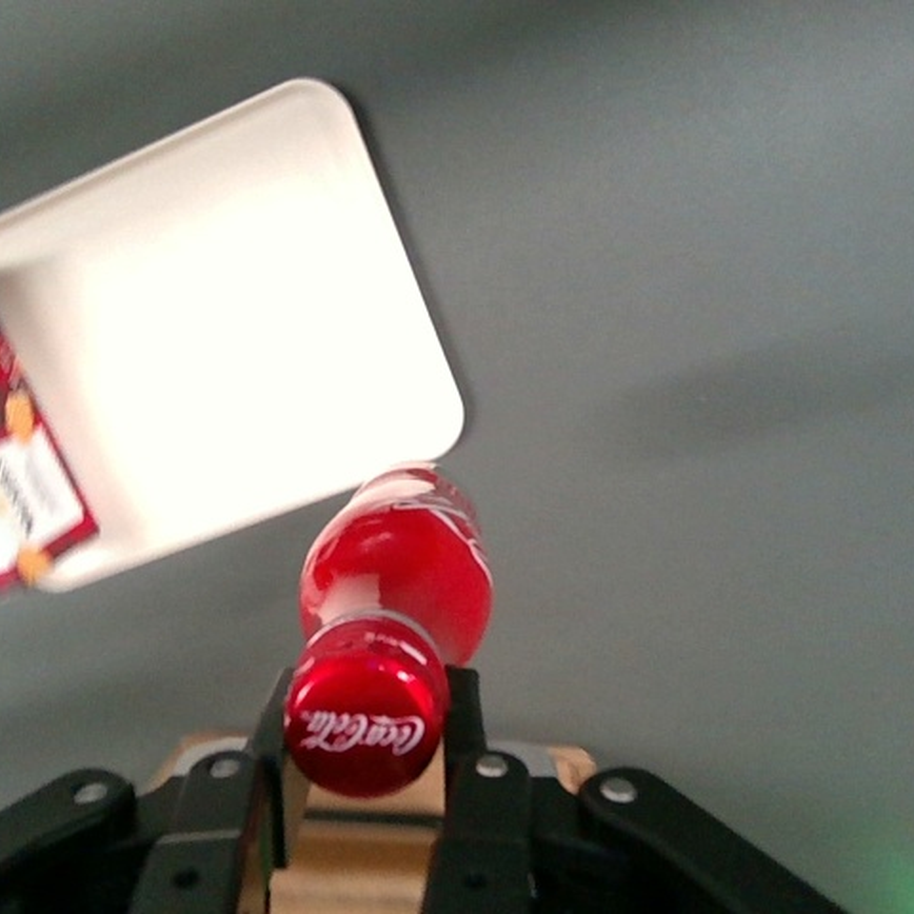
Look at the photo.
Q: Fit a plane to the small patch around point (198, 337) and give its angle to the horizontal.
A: 1°
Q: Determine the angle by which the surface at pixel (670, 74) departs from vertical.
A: 90°
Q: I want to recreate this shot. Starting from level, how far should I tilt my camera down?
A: 75°
